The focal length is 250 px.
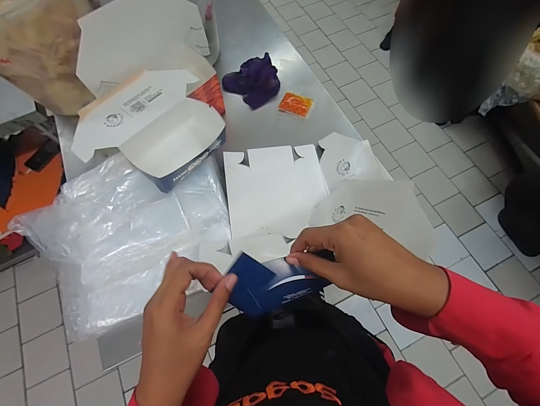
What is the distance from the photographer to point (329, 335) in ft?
1.257

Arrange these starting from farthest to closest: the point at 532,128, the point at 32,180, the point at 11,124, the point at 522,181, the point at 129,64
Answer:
1. the point at 532,128
2. the point at 522,181
3. the point at 32,180
4. the point at 11,124
5. the point at 129,64

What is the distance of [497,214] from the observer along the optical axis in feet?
4.214

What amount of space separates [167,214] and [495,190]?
64.91 inches

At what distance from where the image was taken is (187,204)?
1.687 feet

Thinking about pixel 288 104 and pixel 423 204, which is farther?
pixel 423 204

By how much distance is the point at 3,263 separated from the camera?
1146 mm

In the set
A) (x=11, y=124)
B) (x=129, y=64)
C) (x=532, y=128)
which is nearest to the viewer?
(x=129, y=64)

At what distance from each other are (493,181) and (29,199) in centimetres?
216.3

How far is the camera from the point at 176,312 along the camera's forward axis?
0.231 metres

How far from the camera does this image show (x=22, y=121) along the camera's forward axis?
2.197ft

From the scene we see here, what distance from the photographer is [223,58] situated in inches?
29.45

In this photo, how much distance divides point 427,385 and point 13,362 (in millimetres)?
1643

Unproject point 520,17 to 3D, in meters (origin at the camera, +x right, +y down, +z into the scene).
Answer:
(1.281, -0.943, 1.278)

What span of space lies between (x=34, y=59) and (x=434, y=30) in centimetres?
220.6

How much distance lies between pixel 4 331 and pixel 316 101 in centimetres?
166.4

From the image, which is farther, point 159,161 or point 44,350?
point 44,350

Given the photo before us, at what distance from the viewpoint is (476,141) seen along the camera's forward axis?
1.442m

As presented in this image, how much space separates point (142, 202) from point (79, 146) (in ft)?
0.474

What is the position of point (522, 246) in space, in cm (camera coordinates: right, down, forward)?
(122.4, 20.9, 121.3)

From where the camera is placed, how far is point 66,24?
0.503 meters

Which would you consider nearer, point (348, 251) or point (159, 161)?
point (348, 251)

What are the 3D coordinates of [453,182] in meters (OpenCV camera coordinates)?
(1.025, -0.113, 1.395)
